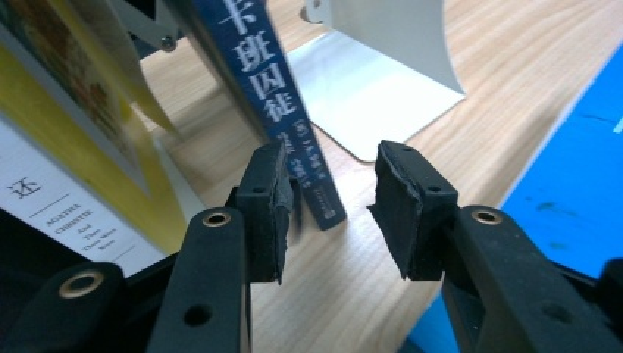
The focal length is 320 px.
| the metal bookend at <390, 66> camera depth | 232 millimeters |
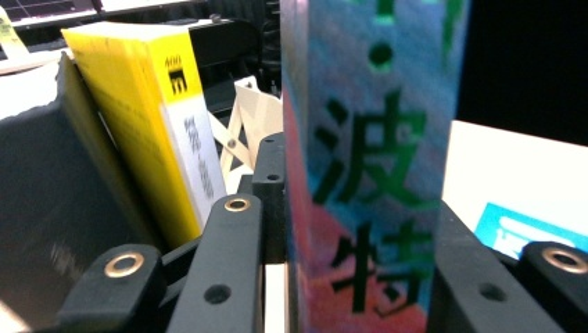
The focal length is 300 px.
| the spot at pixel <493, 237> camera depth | 233 millimeters |
